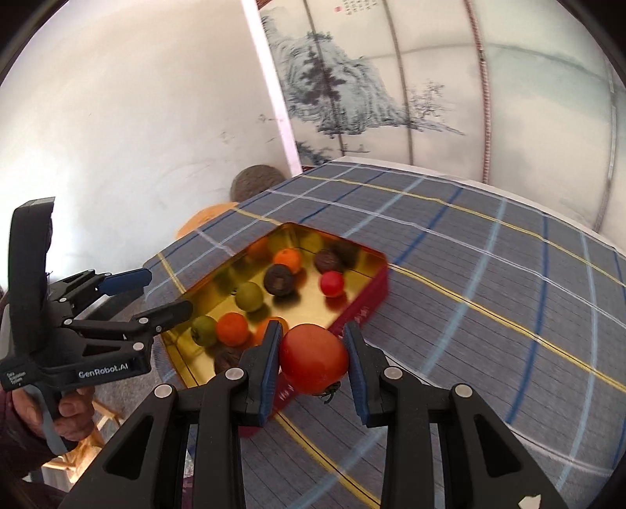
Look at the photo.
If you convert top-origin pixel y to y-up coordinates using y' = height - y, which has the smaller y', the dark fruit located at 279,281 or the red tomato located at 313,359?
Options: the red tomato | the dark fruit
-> the red tomato
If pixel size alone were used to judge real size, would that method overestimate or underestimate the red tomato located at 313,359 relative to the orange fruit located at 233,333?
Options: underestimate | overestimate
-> overestimate
